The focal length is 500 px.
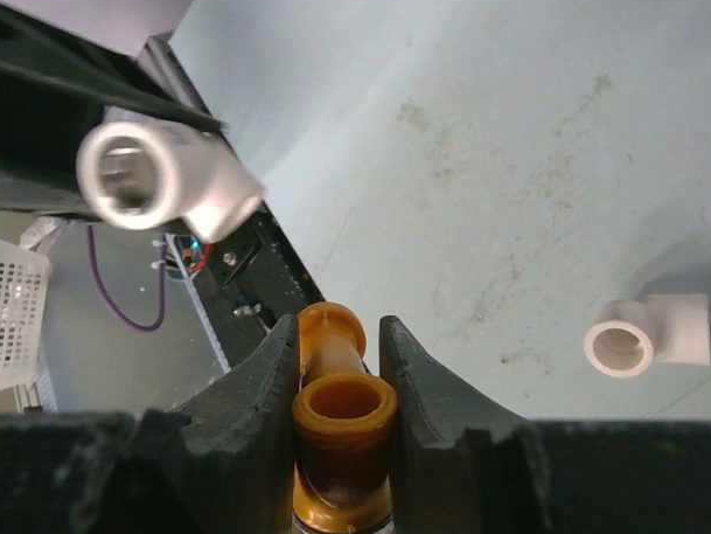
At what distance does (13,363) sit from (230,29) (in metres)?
0.59

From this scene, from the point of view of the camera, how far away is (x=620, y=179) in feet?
1.05

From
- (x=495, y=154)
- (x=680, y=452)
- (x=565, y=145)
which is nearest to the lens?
(x=680, y=452)

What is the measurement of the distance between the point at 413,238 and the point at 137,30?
545 millimetres

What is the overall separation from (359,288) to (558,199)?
173 mm

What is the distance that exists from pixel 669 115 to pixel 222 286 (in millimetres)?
415

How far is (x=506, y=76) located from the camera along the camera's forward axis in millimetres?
374

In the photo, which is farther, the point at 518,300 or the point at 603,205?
the point at 518,300

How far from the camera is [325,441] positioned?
101 millimetres

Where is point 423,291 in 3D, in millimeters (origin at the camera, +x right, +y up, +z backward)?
(52, -19, -394)

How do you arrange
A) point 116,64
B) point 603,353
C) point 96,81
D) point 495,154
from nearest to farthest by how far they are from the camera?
point 96,81 → point 116,64 → point 603,353 → point 495,154

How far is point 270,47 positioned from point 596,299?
41.9 centimetres

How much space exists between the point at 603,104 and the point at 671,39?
0.05 metres

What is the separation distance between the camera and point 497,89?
14.86 inches

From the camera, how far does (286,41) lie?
0.53 m

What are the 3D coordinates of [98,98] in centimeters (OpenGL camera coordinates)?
(-9.5, 6.2, -18.3)

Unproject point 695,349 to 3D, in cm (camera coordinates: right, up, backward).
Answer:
(17.2, -4.2, -25.7)

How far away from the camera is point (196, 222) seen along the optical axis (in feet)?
0.62

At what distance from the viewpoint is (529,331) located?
342 millimetres

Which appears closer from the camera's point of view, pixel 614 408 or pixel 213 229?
pixel 213 229

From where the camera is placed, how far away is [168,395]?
22.21 inches

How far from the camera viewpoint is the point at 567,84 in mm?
347

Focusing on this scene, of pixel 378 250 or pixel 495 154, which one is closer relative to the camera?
pixel 495 154
